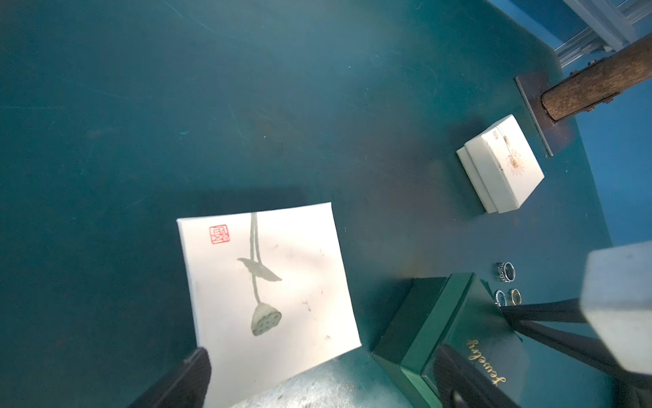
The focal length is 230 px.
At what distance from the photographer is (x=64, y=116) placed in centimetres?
12.8

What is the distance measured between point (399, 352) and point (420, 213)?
123mm

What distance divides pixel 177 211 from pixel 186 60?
4.05 inches

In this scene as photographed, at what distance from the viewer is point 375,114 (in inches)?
9.05

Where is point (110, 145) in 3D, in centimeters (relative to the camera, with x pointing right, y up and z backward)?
(-12.5, 3.8, -13.4)

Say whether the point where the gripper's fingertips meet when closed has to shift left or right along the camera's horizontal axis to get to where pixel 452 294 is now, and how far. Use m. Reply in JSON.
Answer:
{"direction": "right", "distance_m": 0.095}

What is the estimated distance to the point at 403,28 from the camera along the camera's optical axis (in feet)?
0.911

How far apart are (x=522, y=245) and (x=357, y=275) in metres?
0.258

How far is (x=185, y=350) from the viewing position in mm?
130

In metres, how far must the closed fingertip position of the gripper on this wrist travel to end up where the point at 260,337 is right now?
0.038

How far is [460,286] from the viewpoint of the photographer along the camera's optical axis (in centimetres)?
16.9

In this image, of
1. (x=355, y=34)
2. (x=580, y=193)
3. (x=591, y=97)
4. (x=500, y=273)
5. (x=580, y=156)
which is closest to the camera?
(x=355, y=34)

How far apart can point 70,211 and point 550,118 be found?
2.084 ft

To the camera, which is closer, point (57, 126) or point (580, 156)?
point (57, 126)

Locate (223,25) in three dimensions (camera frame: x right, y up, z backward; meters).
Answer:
(-0.078, 0.139, -0.179)

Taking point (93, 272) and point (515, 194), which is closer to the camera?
point (93, 272)

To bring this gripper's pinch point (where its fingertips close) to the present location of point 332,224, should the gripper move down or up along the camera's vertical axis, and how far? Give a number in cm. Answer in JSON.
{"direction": "up", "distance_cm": 4.5}

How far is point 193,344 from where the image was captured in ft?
0.434

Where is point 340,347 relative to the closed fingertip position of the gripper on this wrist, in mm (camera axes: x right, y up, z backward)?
(10, -21, -37)

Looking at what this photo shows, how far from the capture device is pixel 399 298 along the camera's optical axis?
0.199 meters

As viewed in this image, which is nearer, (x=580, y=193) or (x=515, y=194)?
(x=515, y=194)

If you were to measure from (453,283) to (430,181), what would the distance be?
0.109 m

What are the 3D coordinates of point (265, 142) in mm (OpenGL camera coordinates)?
(-45, 52, -175)

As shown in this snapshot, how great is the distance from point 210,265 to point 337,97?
17.5 centimetres

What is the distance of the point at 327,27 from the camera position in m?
0.225

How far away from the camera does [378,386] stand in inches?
6.90

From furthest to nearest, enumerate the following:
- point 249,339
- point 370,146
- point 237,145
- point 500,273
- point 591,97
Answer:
point 591,97, point 500,273, point 370,146, point 237,145, point 249,339
